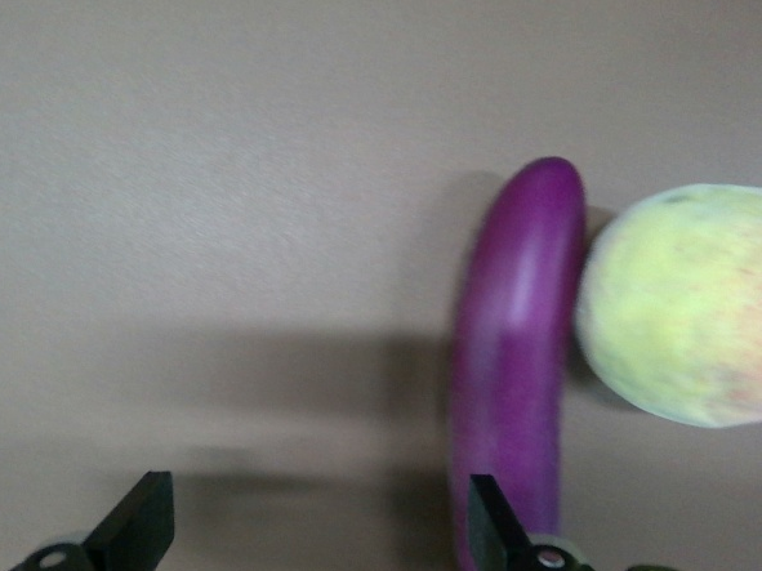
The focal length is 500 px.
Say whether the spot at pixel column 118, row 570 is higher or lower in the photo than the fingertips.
lower

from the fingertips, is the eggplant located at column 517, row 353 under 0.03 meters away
no

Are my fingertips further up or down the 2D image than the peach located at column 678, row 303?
down

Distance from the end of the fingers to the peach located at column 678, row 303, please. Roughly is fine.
~5 inches

